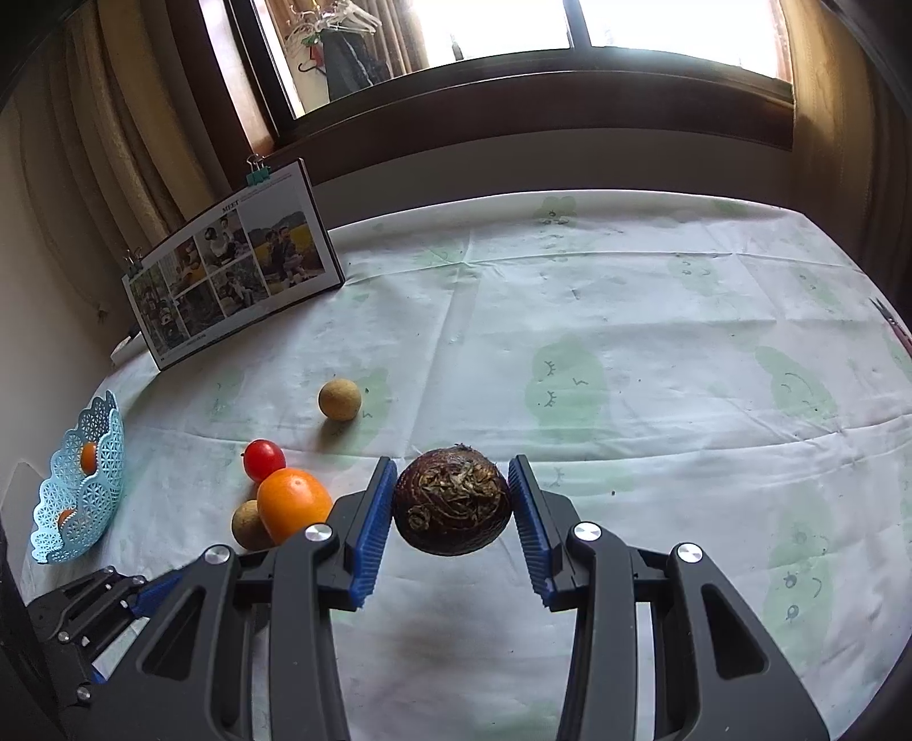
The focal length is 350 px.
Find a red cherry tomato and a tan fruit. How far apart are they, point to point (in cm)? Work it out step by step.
Red cherry tomato: pixel (264, 456), depth ≈ 17.5 cm
Tan fruit: pixel (340, 397), depth ≈ 19.5 cm
Offset across the image ≈ 5.4 cm
Depth offset = 19.5 - 17.5 = 2.0 cm
Straight-line distance = sqrt(offset across the image^2 + depth offset^2) = sqrt(5.4^2 + 2.0^2) = 5.8 cm
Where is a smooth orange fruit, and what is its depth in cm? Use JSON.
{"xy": [292, 500], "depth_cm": 13.5}
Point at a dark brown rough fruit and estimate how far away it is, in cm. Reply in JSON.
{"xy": [451, 497], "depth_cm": 10.3}
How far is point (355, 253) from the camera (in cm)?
37.7
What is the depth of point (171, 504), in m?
0.188
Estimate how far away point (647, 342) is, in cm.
18.7
